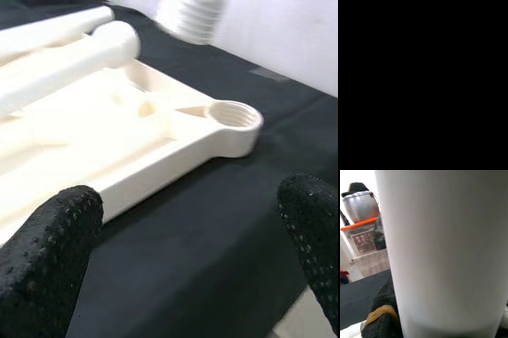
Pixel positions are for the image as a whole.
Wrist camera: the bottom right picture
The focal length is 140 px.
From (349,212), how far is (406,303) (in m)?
1.22

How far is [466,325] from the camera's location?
0.06m

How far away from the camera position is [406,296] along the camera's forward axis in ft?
0.20

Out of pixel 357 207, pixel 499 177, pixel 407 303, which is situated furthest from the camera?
pixel 357 207

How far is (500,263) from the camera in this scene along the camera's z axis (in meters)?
0.05

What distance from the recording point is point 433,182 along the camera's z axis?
0.04m

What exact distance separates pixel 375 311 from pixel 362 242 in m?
1.11

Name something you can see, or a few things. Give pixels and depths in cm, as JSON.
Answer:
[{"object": "metal pot", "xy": [361, 204], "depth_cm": 105.1}]

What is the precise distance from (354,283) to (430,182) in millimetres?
735

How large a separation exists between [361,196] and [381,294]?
3.834 ft

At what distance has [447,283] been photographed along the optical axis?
0.167ft

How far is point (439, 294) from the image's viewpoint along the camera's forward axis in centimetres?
5.3

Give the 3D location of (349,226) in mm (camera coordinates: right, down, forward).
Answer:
(-553, -201, 1045)

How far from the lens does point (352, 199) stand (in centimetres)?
104.1

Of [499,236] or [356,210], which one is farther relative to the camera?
[356,210]

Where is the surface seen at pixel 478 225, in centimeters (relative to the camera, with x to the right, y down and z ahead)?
(1.6, -0.9, 4.2)

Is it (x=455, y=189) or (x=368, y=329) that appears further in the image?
(x=368, y=329)

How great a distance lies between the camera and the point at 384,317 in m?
0.07
